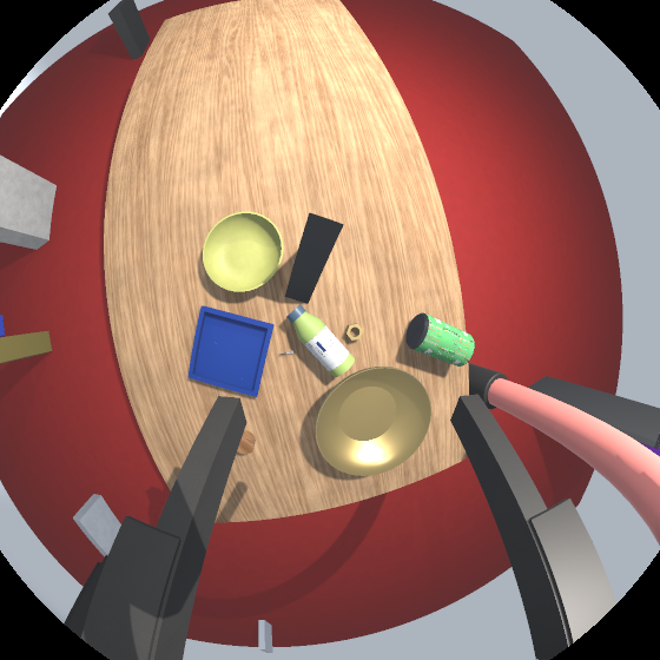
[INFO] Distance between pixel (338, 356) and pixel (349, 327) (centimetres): 5.8 centimeters
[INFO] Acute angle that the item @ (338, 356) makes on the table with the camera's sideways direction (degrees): 49 degrees
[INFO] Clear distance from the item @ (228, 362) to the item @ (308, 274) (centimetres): 4.9 centimeters
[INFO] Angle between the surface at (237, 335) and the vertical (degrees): 90 degrees
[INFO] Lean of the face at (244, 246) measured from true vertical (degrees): 90 degrees
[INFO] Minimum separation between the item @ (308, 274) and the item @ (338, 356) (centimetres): 1.4 centimeters
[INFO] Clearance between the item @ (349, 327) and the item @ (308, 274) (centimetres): 7.6 centimeters
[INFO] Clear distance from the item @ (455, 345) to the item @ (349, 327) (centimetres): 8.3 centimeters
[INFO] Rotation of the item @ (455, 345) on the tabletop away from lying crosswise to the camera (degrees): 20 degrees
